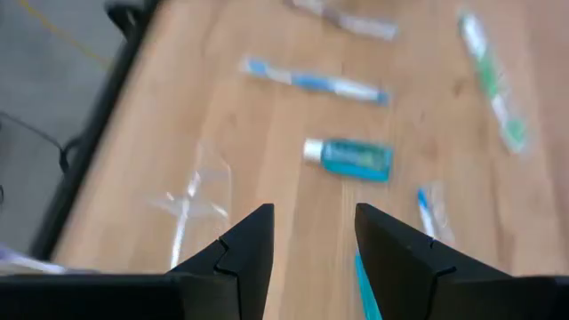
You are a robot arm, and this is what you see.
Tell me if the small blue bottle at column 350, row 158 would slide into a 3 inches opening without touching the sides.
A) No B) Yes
B
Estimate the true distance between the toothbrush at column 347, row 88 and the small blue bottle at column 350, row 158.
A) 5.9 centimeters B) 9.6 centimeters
B
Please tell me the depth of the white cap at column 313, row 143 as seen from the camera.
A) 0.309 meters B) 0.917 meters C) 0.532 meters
A
